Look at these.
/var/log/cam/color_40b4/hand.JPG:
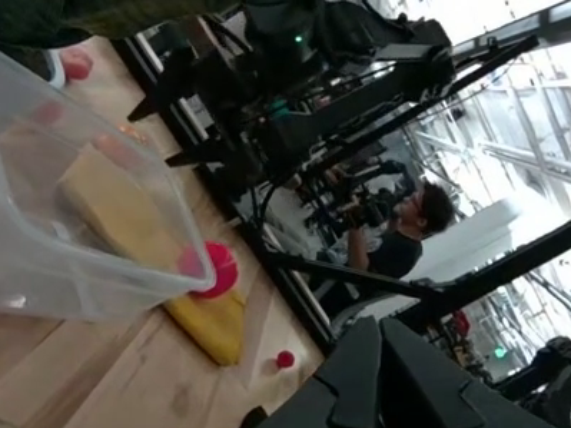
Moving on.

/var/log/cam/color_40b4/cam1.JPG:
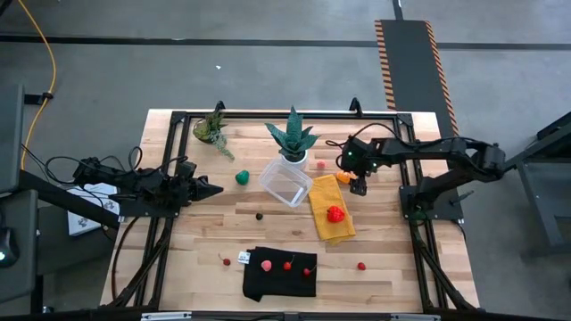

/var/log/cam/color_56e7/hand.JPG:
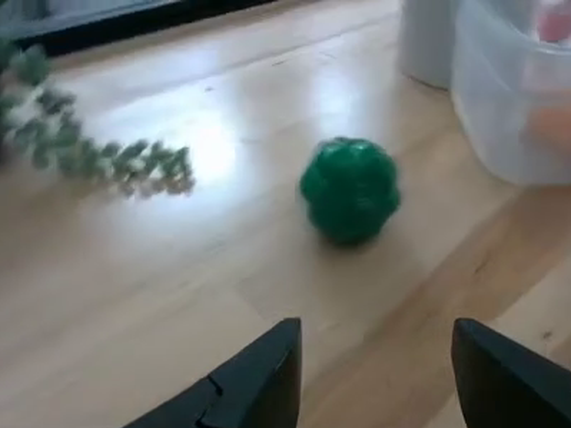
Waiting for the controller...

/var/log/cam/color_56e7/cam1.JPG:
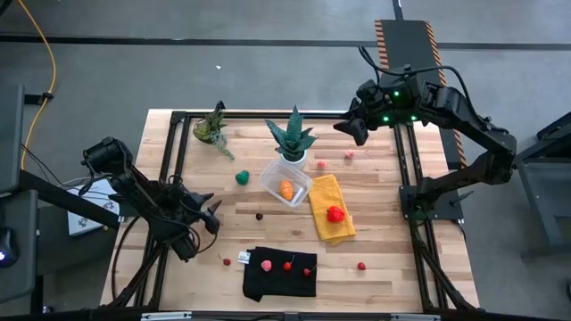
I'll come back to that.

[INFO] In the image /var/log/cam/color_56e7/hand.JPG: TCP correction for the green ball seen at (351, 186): Left by 7 mm, up by 17 mm
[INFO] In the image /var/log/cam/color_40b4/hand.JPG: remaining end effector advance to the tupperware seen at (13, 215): 90 mm
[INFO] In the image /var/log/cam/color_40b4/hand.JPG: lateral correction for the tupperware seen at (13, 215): Left
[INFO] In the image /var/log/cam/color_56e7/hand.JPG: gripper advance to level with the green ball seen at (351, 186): 106 mm
